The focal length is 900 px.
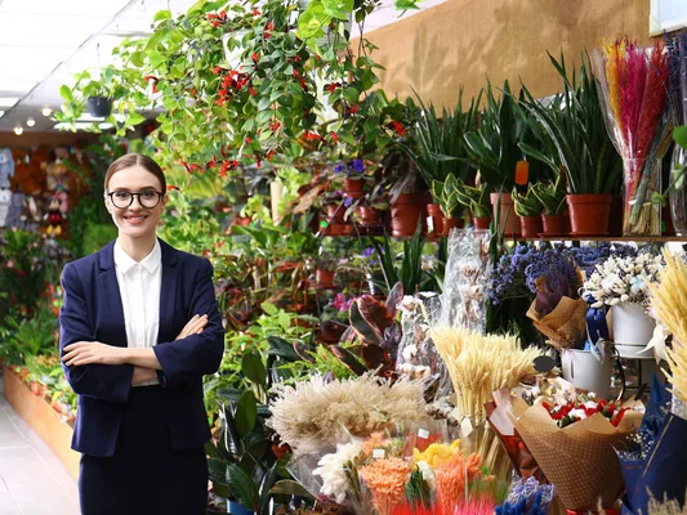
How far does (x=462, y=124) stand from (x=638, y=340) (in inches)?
50.7

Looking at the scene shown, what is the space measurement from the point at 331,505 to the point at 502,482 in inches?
18.6

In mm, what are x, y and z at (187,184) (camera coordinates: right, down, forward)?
(-788, -368, 4533)

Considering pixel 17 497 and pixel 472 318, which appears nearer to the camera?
pixel 472 318

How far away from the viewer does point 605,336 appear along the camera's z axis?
2.58 m

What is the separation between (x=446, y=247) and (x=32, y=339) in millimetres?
6154

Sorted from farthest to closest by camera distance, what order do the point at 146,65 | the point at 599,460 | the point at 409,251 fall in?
the point at 146,65
the point at 409,251
the point at 599,460

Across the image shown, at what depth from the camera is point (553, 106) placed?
2.85m

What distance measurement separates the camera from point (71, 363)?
2398mm

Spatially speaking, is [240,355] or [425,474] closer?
[425,474]

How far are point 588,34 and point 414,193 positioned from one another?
0.93 metres

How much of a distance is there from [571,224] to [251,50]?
1339mm

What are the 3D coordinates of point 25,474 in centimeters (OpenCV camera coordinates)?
(-216, 147, 608)

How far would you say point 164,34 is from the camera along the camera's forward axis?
144 inches

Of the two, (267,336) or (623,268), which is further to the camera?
(267,336)

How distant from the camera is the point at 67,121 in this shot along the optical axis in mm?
4706

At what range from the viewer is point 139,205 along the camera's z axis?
97.6 inches

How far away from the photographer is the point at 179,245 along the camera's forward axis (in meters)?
7.08

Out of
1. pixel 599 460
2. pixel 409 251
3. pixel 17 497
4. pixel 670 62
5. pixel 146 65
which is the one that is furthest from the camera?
pixel 17 497

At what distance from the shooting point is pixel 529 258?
2.77 m

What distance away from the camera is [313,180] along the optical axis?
14.8 feet

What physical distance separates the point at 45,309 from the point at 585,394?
24.0 ft

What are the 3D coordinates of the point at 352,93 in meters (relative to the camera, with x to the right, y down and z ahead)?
(0.03, -0.59, 3.22)
